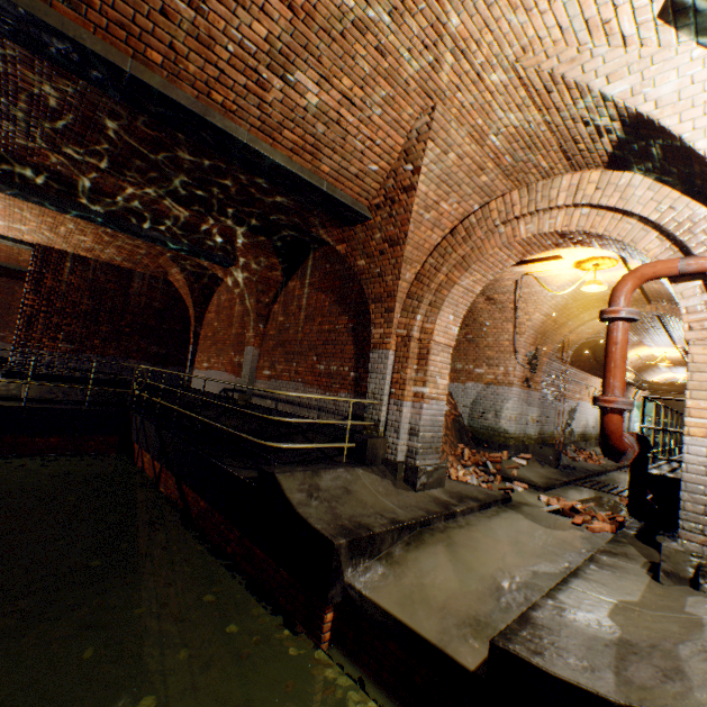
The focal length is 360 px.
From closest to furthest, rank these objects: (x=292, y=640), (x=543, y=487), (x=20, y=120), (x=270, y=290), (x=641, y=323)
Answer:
(x=292, y=640) < (x=20, y=120) < (x=543, y=487) < (x=270, y=290) < (x=641, y=323)

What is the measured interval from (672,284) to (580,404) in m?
12.4

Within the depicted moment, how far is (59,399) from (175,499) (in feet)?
18.2

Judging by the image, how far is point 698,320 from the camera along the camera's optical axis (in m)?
3.75

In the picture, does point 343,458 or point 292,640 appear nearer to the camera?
point 292,640

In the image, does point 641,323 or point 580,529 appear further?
point 641,323

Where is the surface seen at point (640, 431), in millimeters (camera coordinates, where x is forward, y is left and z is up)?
(6103, -4841, -1314)

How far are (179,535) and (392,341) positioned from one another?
5.39 meters

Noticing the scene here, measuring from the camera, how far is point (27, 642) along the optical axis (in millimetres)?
7811

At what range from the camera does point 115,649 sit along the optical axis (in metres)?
7.38

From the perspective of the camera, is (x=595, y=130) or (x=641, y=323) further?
(x=641, y=323)

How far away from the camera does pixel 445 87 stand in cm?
381

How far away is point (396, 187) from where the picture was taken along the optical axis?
17.3ft

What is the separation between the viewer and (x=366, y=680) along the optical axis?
3.50 meters

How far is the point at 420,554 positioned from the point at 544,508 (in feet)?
11.4

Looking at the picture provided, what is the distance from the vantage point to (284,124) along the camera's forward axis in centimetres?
432

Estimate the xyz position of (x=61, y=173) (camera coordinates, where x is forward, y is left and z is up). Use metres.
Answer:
(6.45, 5.26, 3.23)

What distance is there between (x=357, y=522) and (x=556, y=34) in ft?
17.0

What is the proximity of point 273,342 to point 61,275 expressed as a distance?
713 cm

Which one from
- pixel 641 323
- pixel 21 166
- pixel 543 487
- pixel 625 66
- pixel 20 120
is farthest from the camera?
pixel 641 323

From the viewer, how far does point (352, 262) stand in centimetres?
683

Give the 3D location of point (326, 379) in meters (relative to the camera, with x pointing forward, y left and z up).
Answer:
(7.86, 0.60, -0.57)

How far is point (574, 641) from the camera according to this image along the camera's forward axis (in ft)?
8.41
